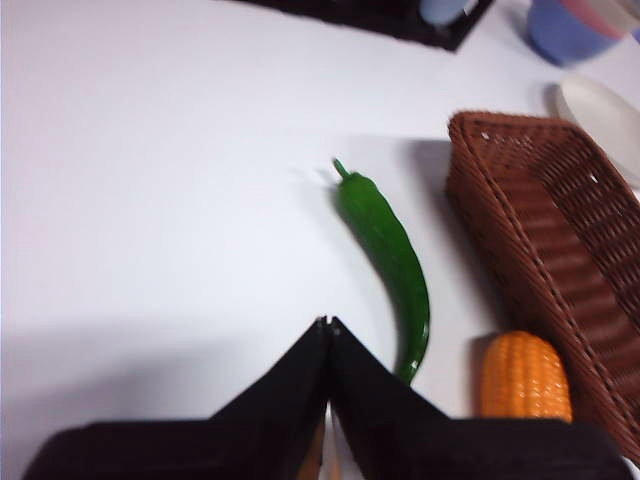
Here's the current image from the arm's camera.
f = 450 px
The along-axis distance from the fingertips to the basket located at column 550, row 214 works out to 31 centimeters.
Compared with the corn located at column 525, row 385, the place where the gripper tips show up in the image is higher.
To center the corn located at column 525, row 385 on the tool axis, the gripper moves 12 centimeters to the right and 11 centimeters down.
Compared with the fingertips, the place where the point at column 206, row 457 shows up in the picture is lower.
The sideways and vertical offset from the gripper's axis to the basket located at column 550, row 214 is 22 centimeters to the right and 6 centimeters down.
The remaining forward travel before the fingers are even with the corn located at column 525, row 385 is 12 centimeters.
